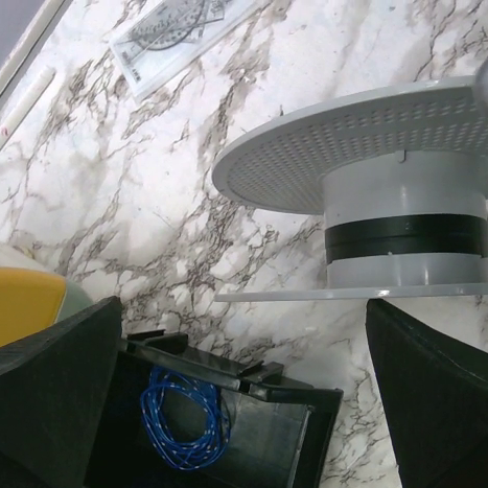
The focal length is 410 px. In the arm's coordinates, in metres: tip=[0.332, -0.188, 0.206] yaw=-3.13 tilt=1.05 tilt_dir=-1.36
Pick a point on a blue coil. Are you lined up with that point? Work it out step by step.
Blue coil: pixel (191, 455)
Going straight down, the gripper lands at: (330, 311)
Offset right in the picture ≈ -0.114 m
Offset up in the picture ≈ -0.117 m
Picture right, in the arm's axes = (cos(yaw), sin(yaw)) = (cos(-3.13), sin(-3.13)) = (-1.000, -0.012)
Picture up, in the arm's axes = (-sin(yaw), cos(yaw)) = (0.012, -1.000)
Move = offset right · picture right + offset up · picture up = -0.114 · (-1.000, -0.012) + (-0.117) · (0.012, -1.000) = (0.113, 0.118) m
Target = tip + move = (0.332, -0.188) + (0.113, 0.118) = (0.445, -0.070) m
Distance to move = √(0.113² + 0.118²) = 0.163 m
Lined up (within 0.02 m)? 0.163 ≥ 0.02, so no
